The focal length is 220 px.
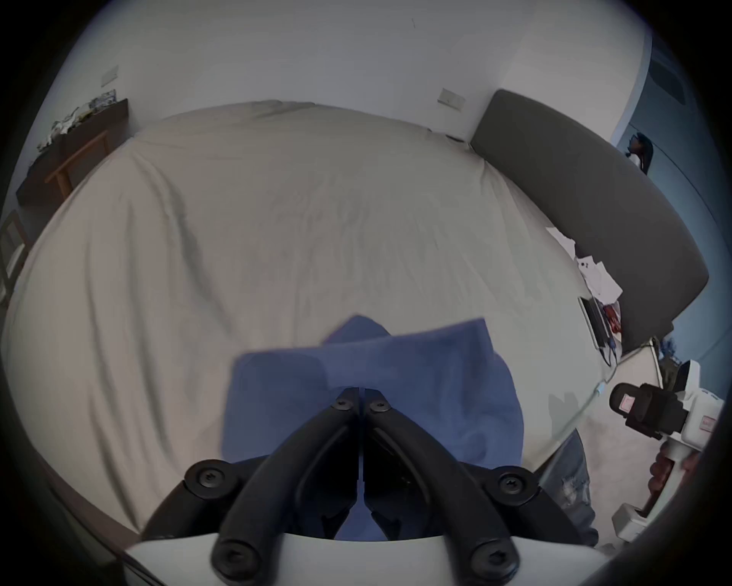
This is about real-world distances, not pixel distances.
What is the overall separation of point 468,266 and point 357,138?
1.550 feet

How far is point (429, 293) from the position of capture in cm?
23.9

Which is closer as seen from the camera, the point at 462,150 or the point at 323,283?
the point at 323,283

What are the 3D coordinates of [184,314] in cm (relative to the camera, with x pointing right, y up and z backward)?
(-17.3, -1.9, -15.9)

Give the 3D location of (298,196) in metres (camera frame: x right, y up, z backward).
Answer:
(-0.100, 0.143, -0.288)

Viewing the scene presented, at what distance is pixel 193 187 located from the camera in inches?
10.19

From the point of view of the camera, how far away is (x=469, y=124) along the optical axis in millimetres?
1040

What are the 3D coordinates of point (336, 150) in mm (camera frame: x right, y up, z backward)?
(-66, 320, -413)

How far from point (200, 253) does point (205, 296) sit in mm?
62

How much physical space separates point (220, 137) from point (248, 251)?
48.4 cm

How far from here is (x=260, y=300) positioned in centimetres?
18.7

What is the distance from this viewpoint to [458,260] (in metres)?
0.28

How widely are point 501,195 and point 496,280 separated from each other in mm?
396

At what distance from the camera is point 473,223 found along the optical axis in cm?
35.9

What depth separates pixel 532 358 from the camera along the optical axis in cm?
22.5

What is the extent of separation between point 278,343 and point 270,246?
0.374 ft

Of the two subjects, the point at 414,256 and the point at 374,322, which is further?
the point at 414,256

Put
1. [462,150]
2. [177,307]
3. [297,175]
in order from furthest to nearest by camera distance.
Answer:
1. [462,150]
2. [297,175]
3. [177,307]

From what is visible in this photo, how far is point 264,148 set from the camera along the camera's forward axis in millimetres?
370

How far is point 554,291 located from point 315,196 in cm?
46.9

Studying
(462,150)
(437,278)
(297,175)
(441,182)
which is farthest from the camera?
(462,150)

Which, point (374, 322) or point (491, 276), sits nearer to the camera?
point (374, 322)

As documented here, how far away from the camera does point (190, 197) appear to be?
245 millimetres
